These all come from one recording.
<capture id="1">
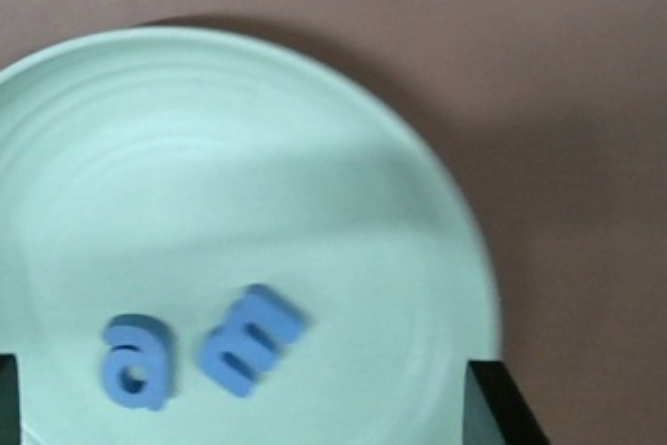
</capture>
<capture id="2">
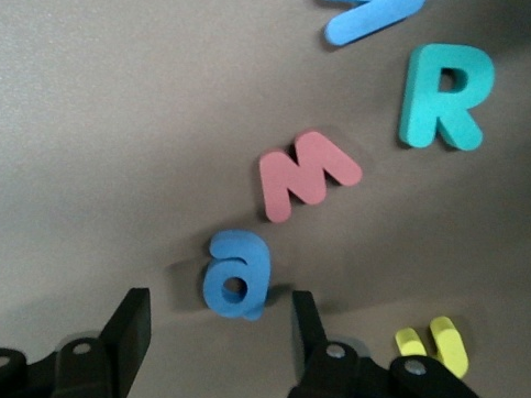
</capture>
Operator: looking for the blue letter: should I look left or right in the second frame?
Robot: Right.
